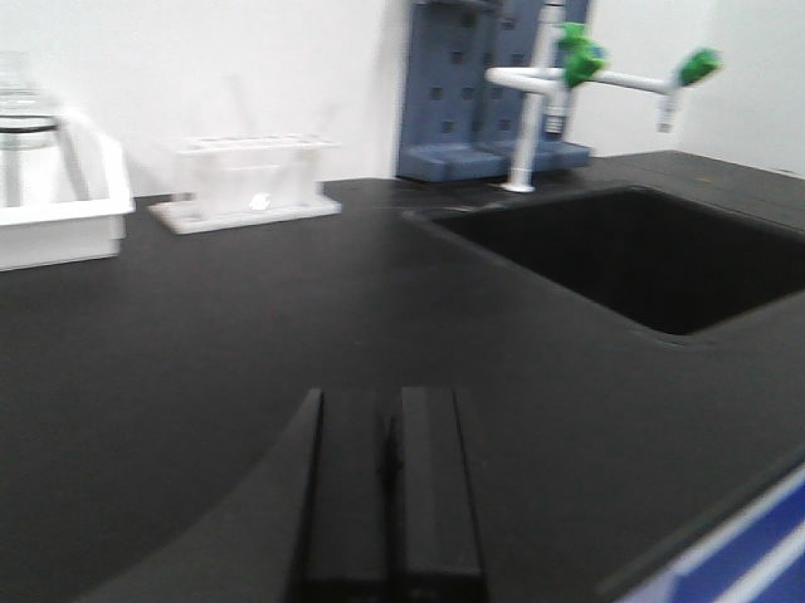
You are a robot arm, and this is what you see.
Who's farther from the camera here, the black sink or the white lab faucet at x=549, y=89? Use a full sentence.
Between the black sink and the white lab faucet at x=549, y=89, the object deeper in the scene is the black sink.
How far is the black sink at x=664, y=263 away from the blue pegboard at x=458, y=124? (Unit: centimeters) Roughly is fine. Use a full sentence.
From the black sink at x=664, y=263 to the blue pegboard at x=458, y=124 it is 44 centimeters.
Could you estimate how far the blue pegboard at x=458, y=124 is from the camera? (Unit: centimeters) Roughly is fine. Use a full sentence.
The image puts the blue pegboard at x=458, y=124 at a depth of 108 centimeters.
